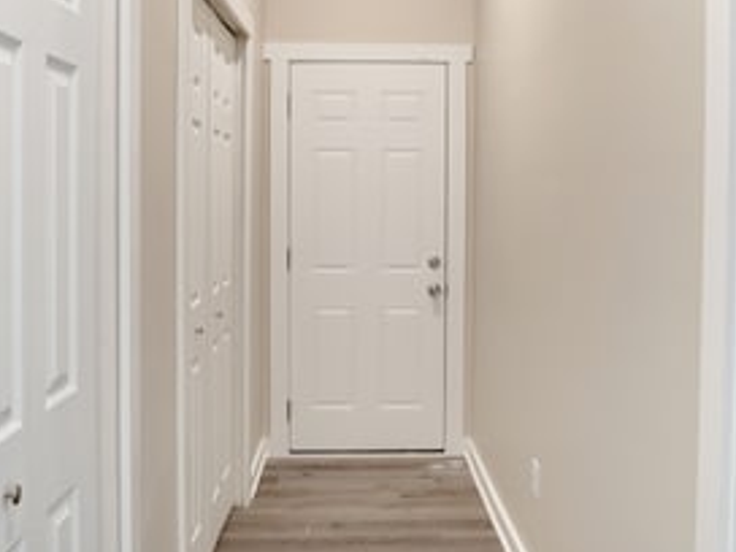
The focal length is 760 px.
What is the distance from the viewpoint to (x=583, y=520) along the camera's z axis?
204 centimetres

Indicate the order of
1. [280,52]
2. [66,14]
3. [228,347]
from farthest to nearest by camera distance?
[280,52] > [228,347] > [66,14]

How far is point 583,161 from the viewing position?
1958mm

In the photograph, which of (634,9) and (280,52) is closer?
(634,9)

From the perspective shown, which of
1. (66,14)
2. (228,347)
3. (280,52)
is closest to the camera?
(66,14)

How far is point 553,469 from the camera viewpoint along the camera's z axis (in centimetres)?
232

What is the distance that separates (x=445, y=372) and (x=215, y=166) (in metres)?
1.71

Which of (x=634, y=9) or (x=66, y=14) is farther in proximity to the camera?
(x=634, y=9)

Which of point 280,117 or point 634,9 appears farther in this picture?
point 280,117

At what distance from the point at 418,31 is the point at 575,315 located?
6.89ft

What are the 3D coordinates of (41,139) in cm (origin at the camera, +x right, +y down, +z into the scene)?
(-53, -22, 121)

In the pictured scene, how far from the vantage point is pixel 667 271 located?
144 cm

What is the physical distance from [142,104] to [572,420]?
138 cm

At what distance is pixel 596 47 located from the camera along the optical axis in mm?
1825

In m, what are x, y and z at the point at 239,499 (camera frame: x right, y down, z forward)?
(-0.54, 0.92, 3.28)

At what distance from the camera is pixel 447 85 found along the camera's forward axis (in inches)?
146

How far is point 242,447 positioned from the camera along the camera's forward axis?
334 cm

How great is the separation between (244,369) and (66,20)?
2226 mm

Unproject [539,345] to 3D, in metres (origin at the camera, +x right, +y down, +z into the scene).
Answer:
(0.55, 0.21, 2.48)

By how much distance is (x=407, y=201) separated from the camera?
375 cm

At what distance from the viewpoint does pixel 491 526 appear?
3133mm

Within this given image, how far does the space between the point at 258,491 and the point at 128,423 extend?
6.52 ft

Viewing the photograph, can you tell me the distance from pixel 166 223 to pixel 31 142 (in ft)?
2.31
